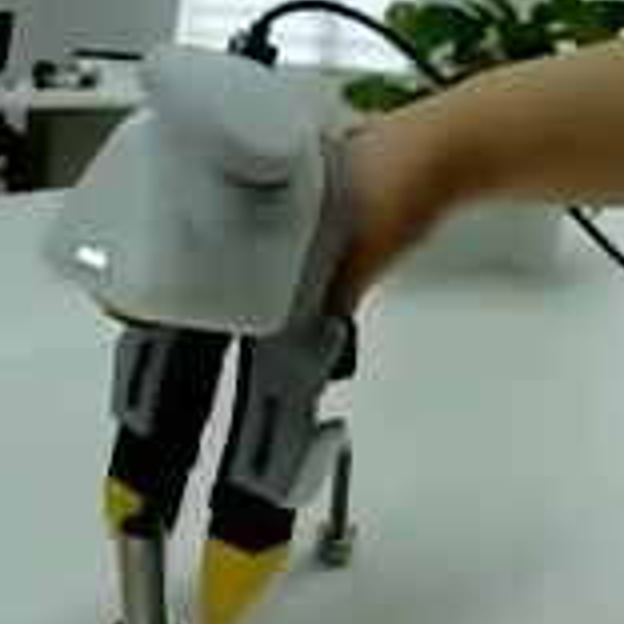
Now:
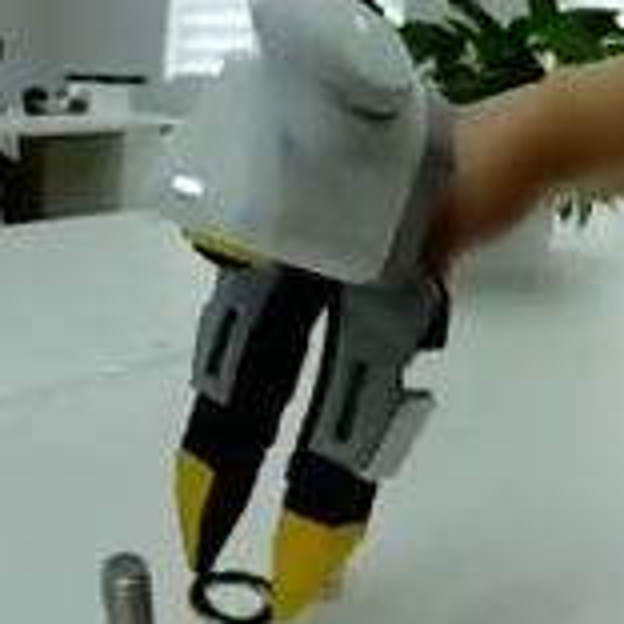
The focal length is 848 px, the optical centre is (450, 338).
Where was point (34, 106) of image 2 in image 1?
[43, 79]
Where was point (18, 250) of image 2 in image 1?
[19, 218]
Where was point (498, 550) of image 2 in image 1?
[504, 529]
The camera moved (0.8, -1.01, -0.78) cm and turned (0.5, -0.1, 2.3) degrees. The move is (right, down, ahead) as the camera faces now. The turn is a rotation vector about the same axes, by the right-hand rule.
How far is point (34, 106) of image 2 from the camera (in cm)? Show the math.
Same point in image 1: (43, 79)
Lens distortion: too large to triangulate
Depth ≈ 304.4 cm
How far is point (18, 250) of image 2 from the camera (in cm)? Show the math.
Same point in image 1: (19, 218)
Lens distortion: too large to triangulate
Depth ≈ 98.3 cm
